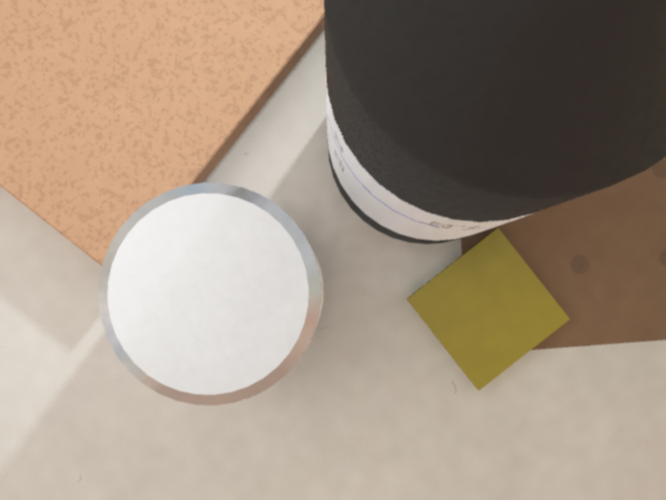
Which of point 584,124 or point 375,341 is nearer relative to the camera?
point 584,124

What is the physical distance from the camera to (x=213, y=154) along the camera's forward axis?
1.346ft

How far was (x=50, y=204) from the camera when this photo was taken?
40.9 centimetres

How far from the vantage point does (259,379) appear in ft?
1.05

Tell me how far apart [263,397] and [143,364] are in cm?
11.7

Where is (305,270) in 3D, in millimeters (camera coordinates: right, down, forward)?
(-9, 7, 320)

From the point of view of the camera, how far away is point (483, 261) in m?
0.42

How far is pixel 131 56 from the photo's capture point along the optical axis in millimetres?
411

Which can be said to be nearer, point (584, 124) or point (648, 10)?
point (648, 10)

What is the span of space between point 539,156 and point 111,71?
26.8 cm

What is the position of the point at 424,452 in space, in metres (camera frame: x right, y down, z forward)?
(0.040, 0.089, 0.428)

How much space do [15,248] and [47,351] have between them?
4.7 cm

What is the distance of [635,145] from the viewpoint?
7.40 inches

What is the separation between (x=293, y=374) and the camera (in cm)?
42.9

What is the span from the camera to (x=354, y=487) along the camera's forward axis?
42.7 cm

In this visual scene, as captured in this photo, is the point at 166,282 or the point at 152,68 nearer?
the point at 166,282

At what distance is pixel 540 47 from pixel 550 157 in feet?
0.10
